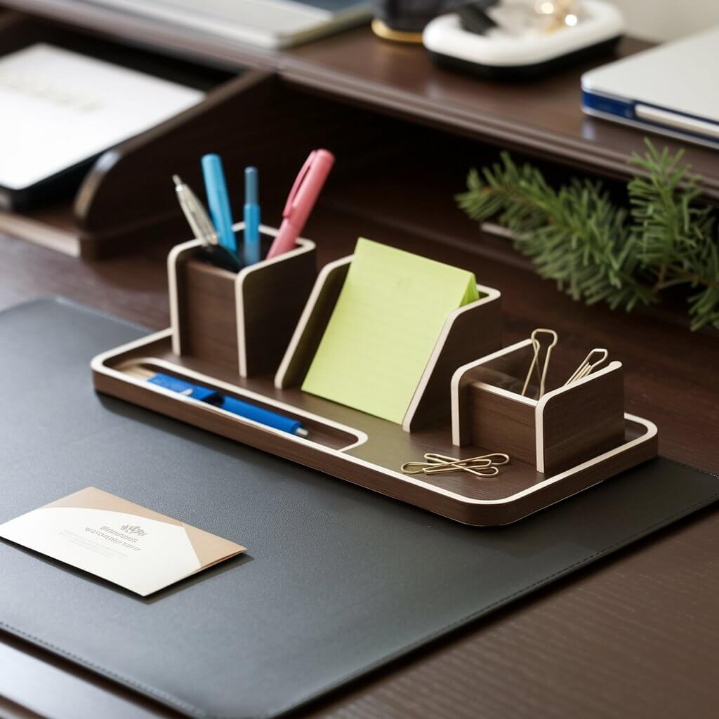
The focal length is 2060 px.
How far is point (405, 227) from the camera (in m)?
1.491
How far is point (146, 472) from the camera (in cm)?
113.5
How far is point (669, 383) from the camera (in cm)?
124.3
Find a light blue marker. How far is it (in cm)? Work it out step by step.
Position in the image: (218, 201)
Edge pixels: (208, 154), (232, 251)
Size in pixels = sqrt((232 - 208)**2 + (251 - 154)**2) = 100 px
Actual size ~ 6.0 cm
Depth = focal length * actual size / size in pixels = 2060 * 6.0 / 100 = 123.6 cm
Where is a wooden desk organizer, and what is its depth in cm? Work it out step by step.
Position in the image: (359, 438)
Edge pixels: (100, 356), (653, 455)
Size in pixels = sqrt((653 - 100)**2 + (455 - 356)**2) = 562 px
Actual size ~ 31.4 cm
Depth = focal length * actual size / size in pixels = 2060 * 31.4 / 562 = 115.1 cm
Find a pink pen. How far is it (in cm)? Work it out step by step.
Position in the image: (301, 200)
Edge pixels: (268, 259), (326, 149)
Size in pixels = sqrt((326 - 268)**2 + (259 - 149)**2) = 124 px
Actual size ~ 7.5 cm
Depth = focal length * actual size / size in pixels = 2060 * 7.5 / 124 = 124.6 cm
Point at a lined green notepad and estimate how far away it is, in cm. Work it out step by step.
Position in the image: (385, 328)
Edge pixels: (340, 403), (427, 260)
Size in pixels = sqrt((427 - 340)**2 + (403 - 260)**2) = 167 px
Actual size ~ 9.6 cm
Depth = focal length * actual size / size in pixels = 2060 * 9.6 / 167 = 118.4 cm
